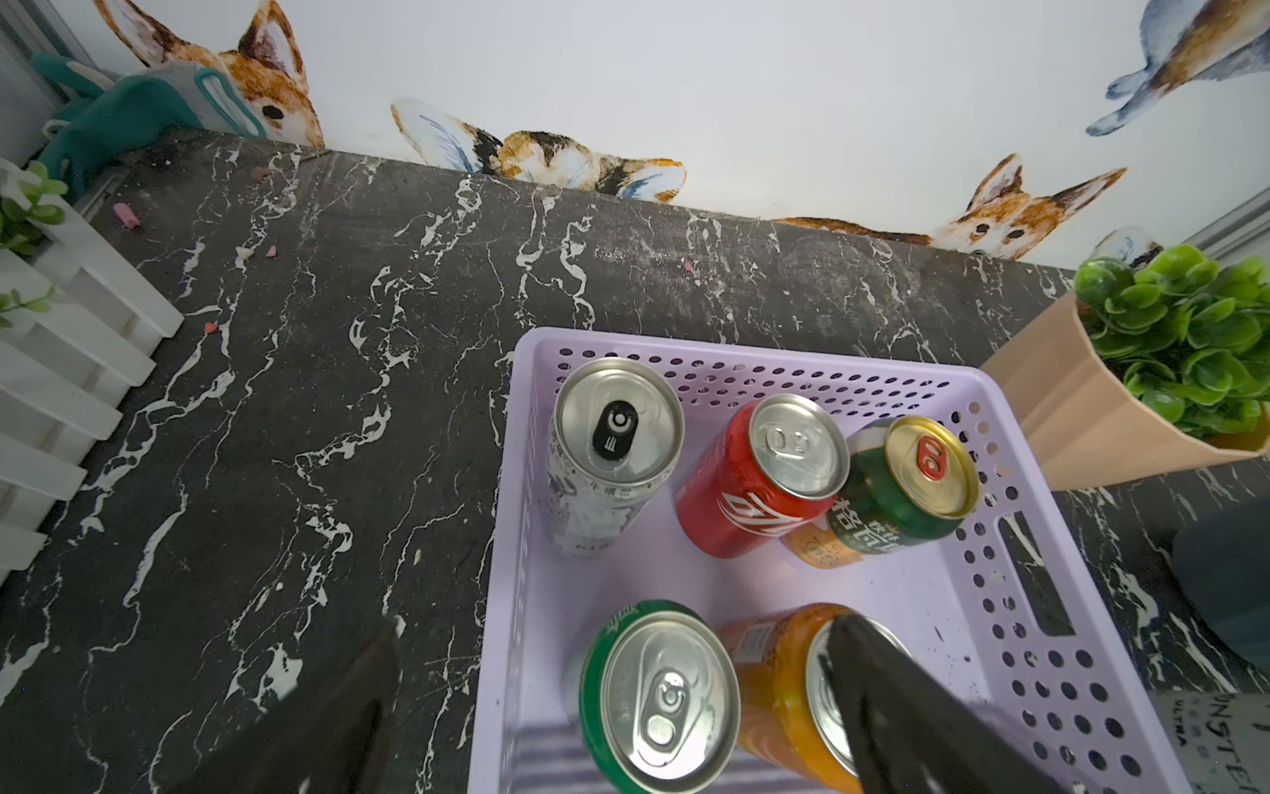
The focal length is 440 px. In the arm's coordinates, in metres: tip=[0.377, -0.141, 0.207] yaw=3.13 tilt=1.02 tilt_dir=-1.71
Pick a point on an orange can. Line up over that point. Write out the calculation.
Orange can: at (791, 720)
Spot straight below the gripper: (556, 661)
Gap right in the picture ≈ 0.088 m
Gap up in the picture ≈ -0.022 m
Picture right, in the arm's axes = (cos(yaw), sin(yaw)) = (cos(3.13), sin(3.13)) = (-1.000, 0.012)
Picture up, in the arm's axes = (-sin(yaw), cos(yaw)) = (-0.012, -1.000)
Move = gap right · picture right + gap up · picture up = 0.088 · (-1.000, 0.012) + (-0.022) · (-0.012, -1.000) = (-0.088, 0.023) m
Target = tip + move = (0.377, -0.141) + (-0.088, 0.023) = (0.289, -0.118) m
Distance to move = √((-0.088)² + 0.023²) = 0.091 m
Lined up already (within 0.02 m)? 0.091 ≥ 0.02, so no
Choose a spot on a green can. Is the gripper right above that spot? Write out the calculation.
Green can: at (650, 676)
Spot straight below the gripper: (556, 661)
Gap right in the picture ≈ 0.028 m
Gap up in the picture ≈ -0.008 m
Picture right, in the arm's axes = (cos(yaw), sin(yaw)) = (cos(3.13), sin(3.13)) = (-1.000, 0.012)
Picture up, in the arm's axes = (-sin(yaw), cos(yaw)) = (-0.012, -1.000)
Move = gap right · picture right + gap up · picture up = 0.028 · (-1.000, 0.012) + (-0.008) · (-0.012, -1.000) = (-0.028, 0.008) m
Target = tip + move = (0.377, -0.141) + (-0.028, 0.008) = (0.349, -0.133) m
Distance to move = √((-0.028)² + 0.008²) = 0.029 m
Lined up (within 0.02 m)? 0.029 ≥ 0.02, so no
